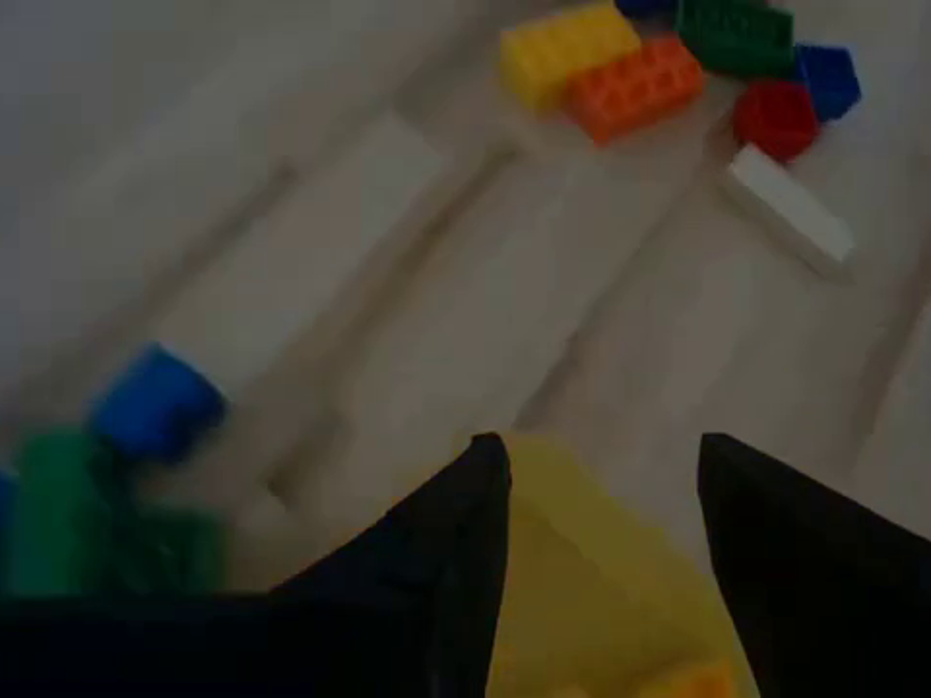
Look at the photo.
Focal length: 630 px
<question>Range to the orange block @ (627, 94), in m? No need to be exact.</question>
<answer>0.30 meters</answer>
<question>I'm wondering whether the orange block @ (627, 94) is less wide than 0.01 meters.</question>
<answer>no</answer>
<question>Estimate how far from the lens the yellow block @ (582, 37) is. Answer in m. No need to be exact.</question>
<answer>0.30 meters</answer>
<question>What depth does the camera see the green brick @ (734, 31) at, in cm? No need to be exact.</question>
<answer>32 centimeters</answer>
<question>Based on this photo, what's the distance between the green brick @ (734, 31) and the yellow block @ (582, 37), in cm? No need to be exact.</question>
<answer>8 centimeters</answer>
